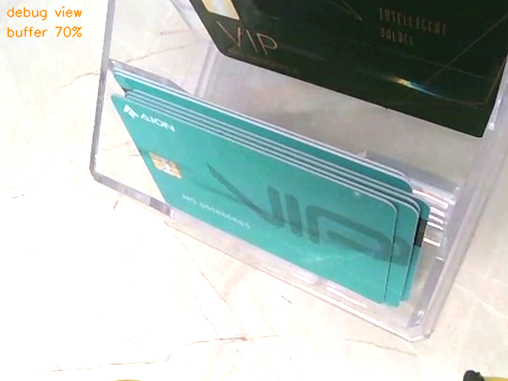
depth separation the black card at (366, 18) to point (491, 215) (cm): 3.4
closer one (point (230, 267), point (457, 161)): point (457, 161)
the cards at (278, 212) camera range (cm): 13.7
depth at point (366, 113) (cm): 15.7
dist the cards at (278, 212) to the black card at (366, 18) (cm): 5.6
